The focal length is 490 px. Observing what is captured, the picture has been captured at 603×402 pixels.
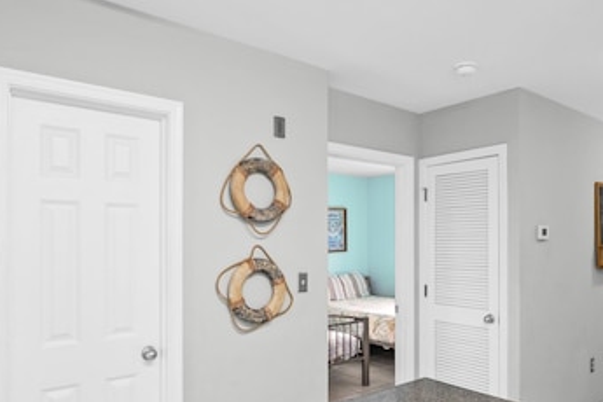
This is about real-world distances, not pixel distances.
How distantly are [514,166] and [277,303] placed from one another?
6.15 feet

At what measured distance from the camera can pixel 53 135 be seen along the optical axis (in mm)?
2130

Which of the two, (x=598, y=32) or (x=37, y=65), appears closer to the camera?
(x=37, y=65)

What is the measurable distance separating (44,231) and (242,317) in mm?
970

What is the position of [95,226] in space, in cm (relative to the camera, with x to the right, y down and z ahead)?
(-90, 12, 218)

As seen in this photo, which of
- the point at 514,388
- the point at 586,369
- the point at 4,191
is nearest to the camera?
the point at 4,191

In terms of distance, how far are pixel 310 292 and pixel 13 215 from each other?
1.49 meters

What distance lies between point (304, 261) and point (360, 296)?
4.46 m

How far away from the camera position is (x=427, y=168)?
3841 millimetres

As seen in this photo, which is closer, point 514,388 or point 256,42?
point 256,42

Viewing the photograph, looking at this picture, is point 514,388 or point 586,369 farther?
point 586,369

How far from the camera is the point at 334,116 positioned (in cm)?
335

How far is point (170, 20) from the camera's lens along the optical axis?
2385 millimetres

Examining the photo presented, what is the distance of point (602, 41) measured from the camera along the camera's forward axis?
2.55m

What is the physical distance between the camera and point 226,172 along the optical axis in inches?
98.6

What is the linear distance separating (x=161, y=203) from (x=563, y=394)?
319 centimetres

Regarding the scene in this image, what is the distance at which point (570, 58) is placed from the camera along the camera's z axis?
2782 millimetres

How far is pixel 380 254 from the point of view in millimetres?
7396

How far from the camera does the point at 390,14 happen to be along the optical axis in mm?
2317

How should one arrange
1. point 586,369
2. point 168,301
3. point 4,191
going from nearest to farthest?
point 4,191 < point 168,301 < point 586,369

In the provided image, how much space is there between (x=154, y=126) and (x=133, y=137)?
0.37 ft

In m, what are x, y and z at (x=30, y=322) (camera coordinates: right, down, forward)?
(-1.11, 0.51, 2.01)

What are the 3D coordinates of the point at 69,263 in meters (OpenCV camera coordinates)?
(-0.99, 0.27, 2.11)
